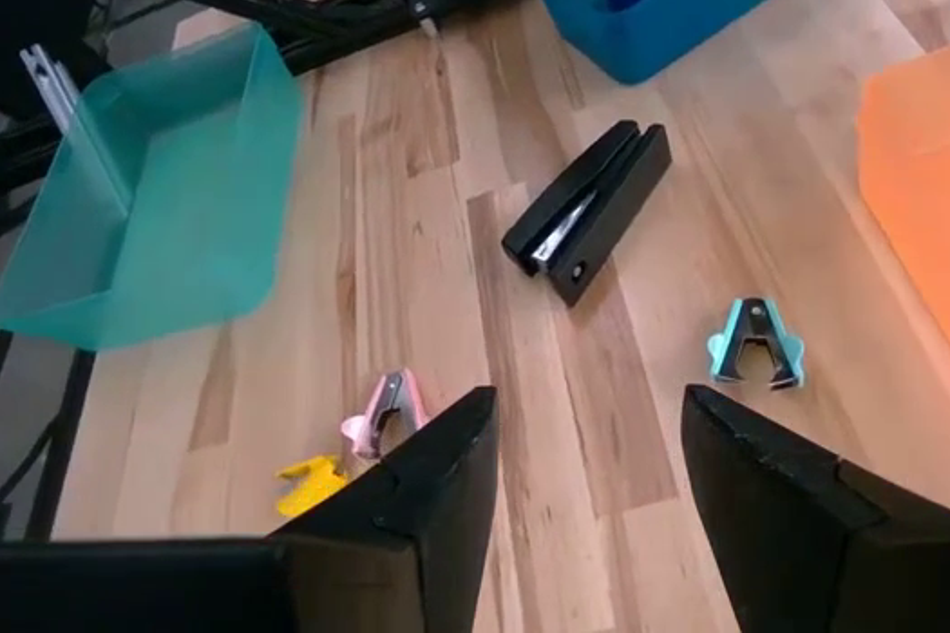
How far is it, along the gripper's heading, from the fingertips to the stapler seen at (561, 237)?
0.246 metres
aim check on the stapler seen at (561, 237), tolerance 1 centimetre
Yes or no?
No
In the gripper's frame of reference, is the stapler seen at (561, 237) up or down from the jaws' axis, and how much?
Down by 0.028 metres
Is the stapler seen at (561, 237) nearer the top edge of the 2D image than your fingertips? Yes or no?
Yes
